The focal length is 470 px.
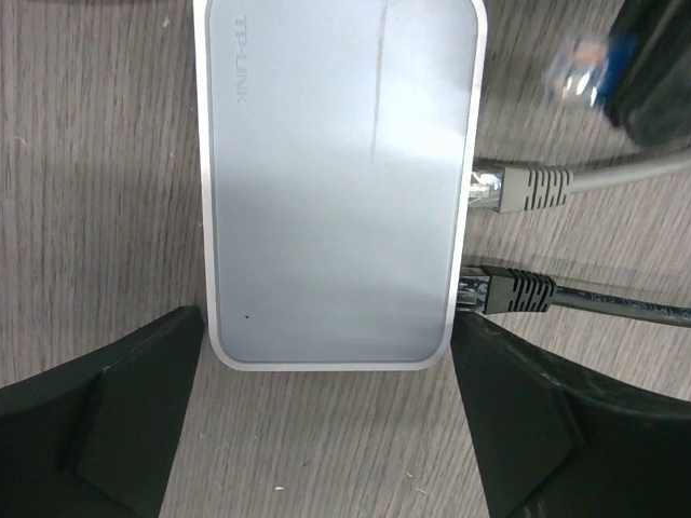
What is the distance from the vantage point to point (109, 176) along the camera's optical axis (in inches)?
5.28

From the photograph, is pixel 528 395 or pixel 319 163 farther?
pixel 319 163

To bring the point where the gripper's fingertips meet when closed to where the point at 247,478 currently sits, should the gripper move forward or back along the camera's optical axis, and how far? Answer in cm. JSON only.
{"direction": "forward", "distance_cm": 2.3}

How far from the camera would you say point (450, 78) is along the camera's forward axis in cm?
11.4

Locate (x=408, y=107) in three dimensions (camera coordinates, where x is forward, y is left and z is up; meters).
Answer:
(0.115, -0.015, 0.037)

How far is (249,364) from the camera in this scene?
132 mm

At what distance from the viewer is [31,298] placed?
14.3 centimetres

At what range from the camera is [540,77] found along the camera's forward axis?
13.8 cm

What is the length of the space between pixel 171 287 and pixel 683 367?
0.187 metres

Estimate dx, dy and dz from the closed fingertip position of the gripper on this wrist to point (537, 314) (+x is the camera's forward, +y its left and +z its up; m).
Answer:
(0.014, -0.074, -0.001)

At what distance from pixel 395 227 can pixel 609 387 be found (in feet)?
0.201

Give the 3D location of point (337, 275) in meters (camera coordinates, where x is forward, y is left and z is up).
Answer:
(0.126, 0.002, -0.004)

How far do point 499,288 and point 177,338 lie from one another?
0.308 feet

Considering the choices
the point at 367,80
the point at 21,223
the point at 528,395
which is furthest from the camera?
the point at 21,223

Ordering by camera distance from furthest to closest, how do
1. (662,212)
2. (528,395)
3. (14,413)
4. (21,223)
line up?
(662,212) > (21,223) > (528,395) > (14,413)

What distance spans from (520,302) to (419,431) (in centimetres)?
6.4

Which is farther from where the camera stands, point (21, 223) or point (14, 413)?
point (21, 223)

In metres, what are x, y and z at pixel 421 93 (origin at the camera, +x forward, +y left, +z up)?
(0.114, -0.019, 0.041)

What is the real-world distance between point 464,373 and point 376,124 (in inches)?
2.89

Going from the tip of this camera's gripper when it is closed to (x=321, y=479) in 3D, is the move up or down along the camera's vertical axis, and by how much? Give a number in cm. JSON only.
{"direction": "down", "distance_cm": 6.5}

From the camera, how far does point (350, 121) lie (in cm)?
11.5

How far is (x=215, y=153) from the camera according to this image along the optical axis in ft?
0.373

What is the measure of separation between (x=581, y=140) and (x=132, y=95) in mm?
134

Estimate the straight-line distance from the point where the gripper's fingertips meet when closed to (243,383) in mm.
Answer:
38

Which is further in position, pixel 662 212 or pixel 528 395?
pixel 662 212

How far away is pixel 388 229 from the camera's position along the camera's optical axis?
12.4 cm

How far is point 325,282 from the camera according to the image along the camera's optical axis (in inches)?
4.98
